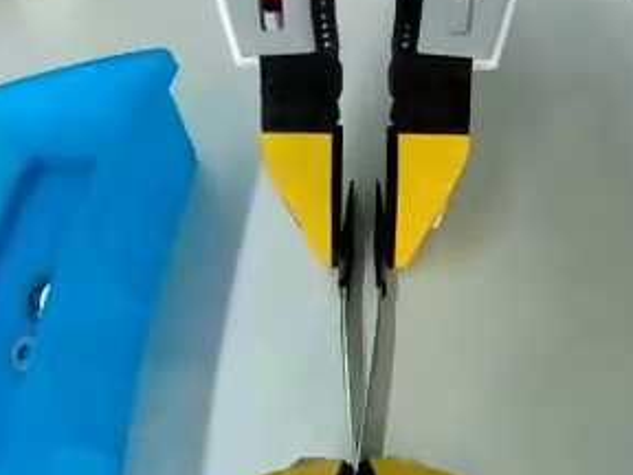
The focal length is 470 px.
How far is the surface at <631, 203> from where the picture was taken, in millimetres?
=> 153 millimetres.
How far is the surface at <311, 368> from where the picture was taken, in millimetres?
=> 138 millimetres.
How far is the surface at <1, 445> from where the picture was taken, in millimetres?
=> 131 millimetres.
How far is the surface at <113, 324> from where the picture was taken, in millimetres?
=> 128 millimetres.
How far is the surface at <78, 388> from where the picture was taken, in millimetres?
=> 108 millimetres.
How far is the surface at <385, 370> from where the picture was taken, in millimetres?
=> 134 millimetres.
